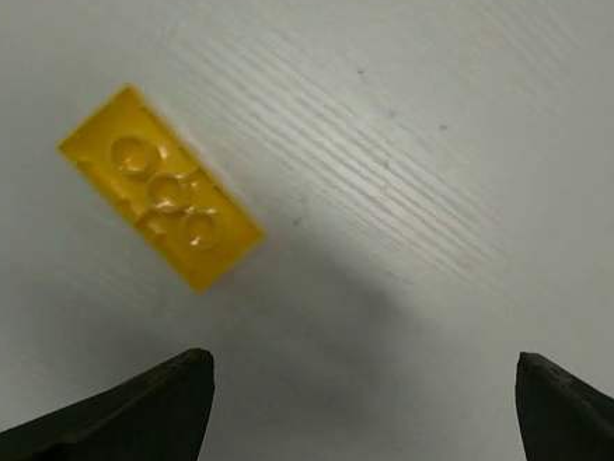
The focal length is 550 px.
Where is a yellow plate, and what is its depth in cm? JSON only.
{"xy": [128, 152], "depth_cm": 17.6}
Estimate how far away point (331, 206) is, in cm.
21.1
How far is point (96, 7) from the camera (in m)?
0.18
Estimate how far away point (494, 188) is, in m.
0.22
